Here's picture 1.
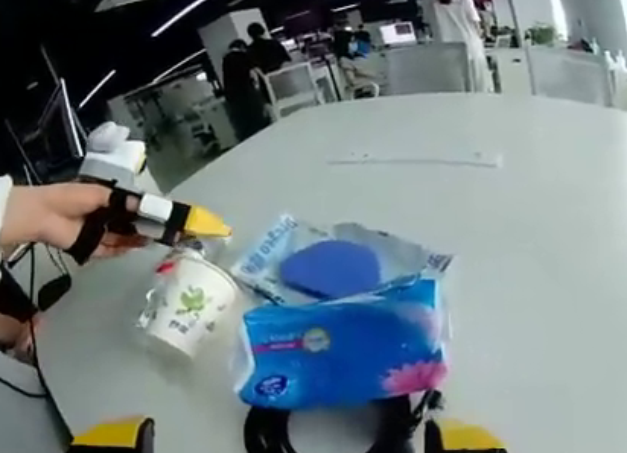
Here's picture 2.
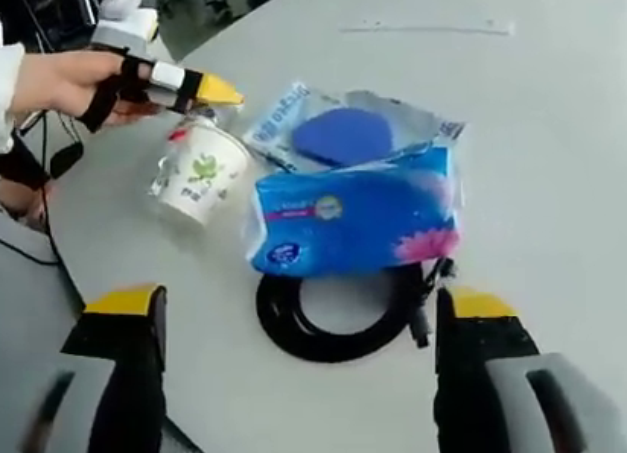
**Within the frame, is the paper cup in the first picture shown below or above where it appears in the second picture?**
below

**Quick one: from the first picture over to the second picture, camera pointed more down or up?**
down

